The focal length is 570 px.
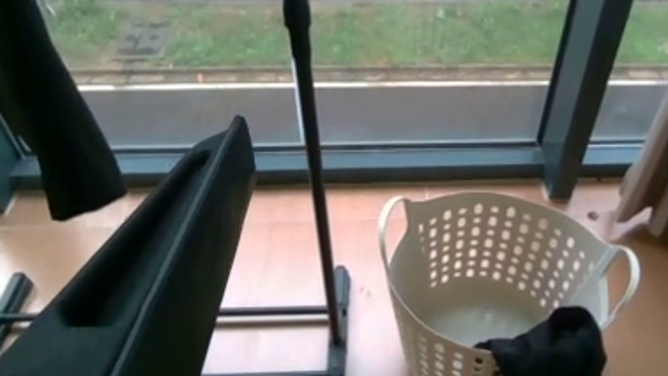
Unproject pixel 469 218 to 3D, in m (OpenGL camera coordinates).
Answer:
(0.286, -0.063, -1.173)

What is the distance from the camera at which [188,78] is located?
1487mm

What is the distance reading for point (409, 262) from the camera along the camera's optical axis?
44.86 inches

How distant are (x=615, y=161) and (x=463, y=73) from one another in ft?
1.697

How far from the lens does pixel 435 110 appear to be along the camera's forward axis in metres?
1.529

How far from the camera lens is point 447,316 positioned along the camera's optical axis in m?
1.277

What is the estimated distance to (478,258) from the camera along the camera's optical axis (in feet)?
4.135

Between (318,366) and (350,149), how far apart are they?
0.601 m

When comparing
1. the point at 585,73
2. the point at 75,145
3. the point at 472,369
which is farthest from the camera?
the point at 585,73

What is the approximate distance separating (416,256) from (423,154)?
1.559ft

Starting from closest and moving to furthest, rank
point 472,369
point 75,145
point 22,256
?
point 75,145 < point 472,369 < point 22,256

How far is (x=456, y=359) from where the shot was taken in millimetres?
946

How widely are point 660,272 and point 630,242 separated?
10.8 cm

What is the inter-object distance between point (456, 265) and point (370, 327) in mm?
242

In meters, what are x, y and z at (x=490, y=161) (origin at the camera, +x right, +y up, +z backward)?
(0.438, 0.073, -1.541)

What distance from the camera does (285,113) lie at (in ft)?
5.061

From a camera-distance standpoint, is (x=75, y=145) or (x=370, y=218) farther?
(x=370, y=218)

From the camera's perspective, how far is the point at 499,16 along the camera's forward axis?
51.82 inches

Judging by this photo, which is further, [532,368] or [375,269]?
[375,269]

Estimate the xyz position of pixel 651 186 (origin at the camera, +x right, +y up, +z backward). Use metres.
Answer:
(0.809, 0.003, -1.347)

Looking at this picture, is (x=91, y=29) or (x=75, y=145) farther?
(x=91, y=29)

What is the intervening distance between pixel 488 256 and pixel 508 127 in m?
0.483

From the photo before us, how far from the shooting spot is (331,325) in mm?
1193
